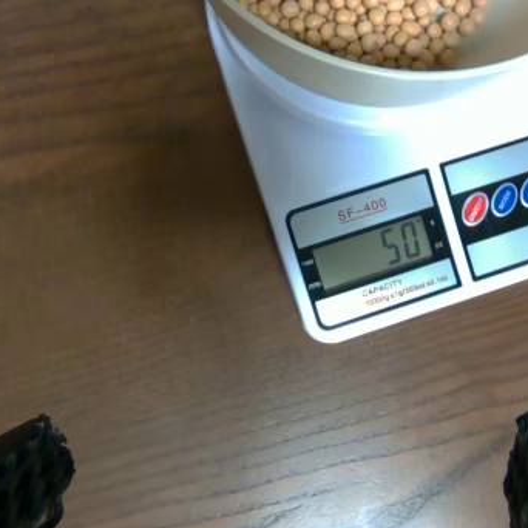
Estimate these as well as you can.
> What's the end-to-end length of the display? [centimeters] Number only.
5.1
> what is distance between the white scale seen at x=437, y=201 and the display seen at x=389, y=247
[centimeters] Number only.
3.0
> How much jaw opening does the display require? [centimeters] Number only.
2.0
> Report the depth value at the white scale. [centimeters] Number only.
22.4
